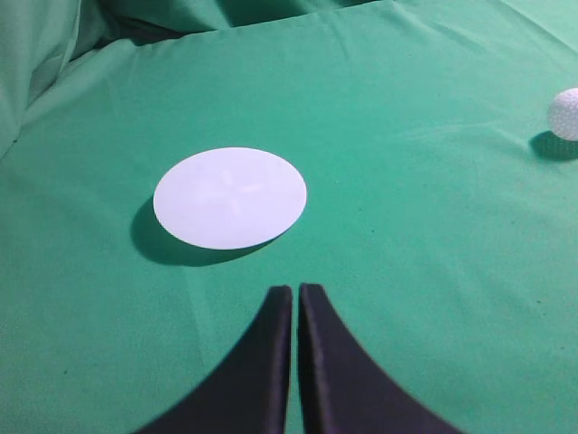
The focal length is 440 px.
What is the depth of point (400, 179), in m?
0.347
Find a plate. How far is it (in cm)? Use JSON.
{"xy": [230, 197], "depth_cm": 34.8}
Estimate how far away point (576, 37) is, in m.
0.491
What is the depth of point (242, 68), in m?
0.548
